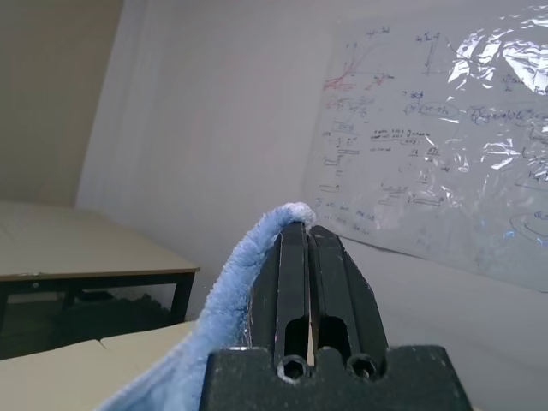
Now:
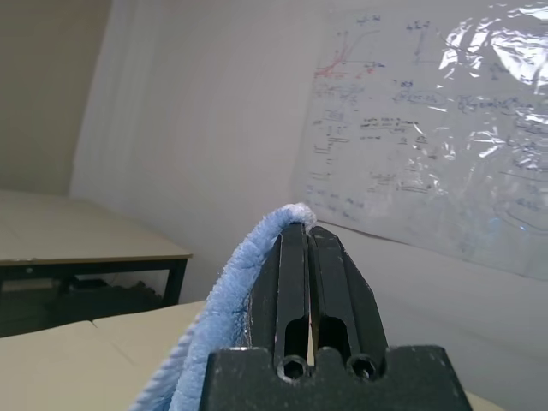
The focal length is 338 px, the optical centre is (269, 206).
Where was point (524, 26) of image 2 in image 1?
[537, 37]
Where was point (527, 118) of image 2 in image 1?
[542, 129]
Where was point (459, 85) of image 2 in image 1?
[471, 96]
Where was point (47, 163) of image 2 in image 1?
[54, 175]
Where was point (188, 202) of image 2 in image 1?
[195, 214]
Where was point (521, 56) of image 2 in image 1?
[535, 67]
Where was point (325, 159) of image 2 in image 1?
[335, 171]
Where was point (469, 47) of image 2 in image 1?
[481, 58]
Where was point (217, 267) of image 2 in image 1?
hidden
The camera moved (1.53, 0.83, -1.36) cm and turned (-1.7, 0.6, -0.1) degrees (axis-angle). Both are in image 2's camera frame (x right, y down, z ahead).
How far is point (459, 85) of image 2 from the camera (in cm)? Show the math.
Same point in image 1: (471, 96)
Lens distortion: small
With the camera's turn undone = (471, 96) rotated by (1.7, -0.6, 0.1) degrees = (468, 86)
Disparity in x = 468 - 459 = 9 px, too small to triangulate
Depth by eye ≈ 84.1 cm
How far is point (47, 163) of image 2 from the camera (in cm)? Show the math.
Same point in image 1: (54, 175)
Lens distortion: small
With the camera's turn undone = (54, 175) rotated by (1.7, -0.6, 0.1) degrees = (48, 164)
Disparity in x = 48 - 47 = 1 px, too small to triangulate
Depth by eye ≈ 182.1 cm
